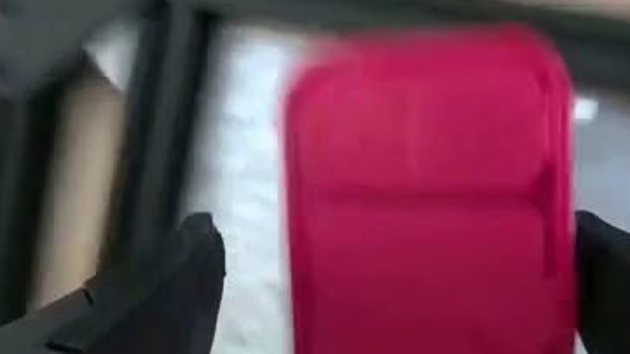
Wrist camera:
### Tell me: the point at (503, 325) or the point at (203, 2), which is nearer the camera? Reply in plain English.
The point at (503, 325) is nearer the lens.

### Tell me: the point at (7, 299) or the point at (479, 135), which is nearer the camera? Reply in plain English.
The point at (479, 135) is nearer the lens.

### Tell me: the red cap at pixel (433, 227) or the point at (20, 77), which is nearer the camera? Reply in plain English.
The red cap at pixel (433, 227) is nearer the lens.

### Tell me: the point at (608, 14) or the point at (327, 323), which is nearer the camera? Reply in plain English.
The point at (327, 323) is nearer the lens.

